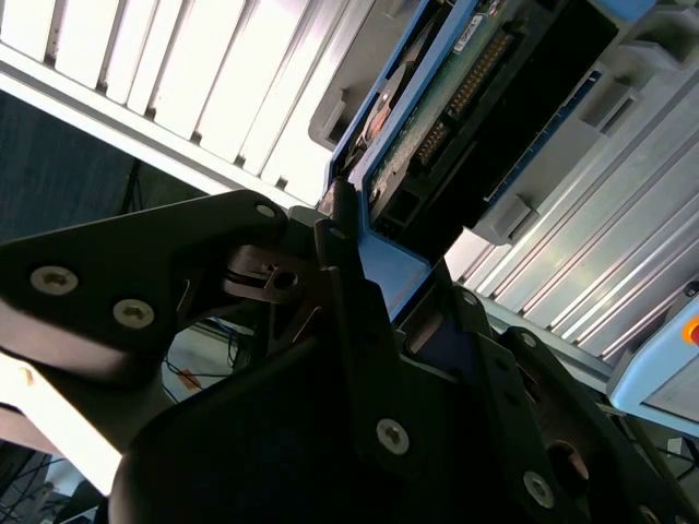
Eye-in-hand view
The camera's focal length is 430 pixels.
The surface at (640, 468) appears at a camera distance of 89 mm.
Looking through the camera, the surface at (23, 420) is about 75 mm away.
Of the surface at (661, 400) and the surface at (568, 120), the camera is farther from the surface at (661, 400).
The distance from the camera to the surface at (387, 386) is 75 mm.
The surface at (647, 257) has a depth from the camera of 411 mm.
